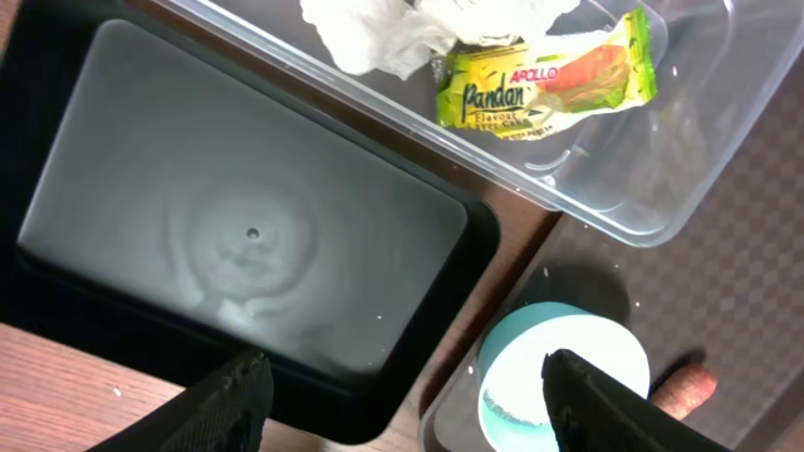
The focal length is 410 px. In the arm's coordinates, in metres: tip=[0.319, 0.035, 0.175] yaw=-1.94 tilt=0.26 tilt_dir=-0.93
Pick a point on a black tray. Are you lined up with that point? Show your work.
Black tray: at (77, 313)
Going straight down, the gripper lands at: (364, 211)
Offset right in the image ≈ -0.182 m
Offset up in the image ≈ -0.060 m
Image right, in the arm's axes = (cos(yaw), sin(yaw)) = (cos(-1.94), sin(-1.94)) = (-0.361, -0.933)
Image up, in the arm's axes = (-sin(yaw), cos(yaw)) = (0.933, -0.361)
Move = offset right * image right + offset up * image up = -0.182 * (-0.361, -0.933) + (-0.060) * (0.933, -0.361) = (0.010, 0.191) m
New position = tip + move = (0.319, 0.035) + (0.010, 0.191) = (0.329, 0.226) m
Length of the move = sqrt(0.010^2 + 0.191^2) = 0.191 m
Lined up (within 0.02 m)? 0.191 >= 0.02, so no
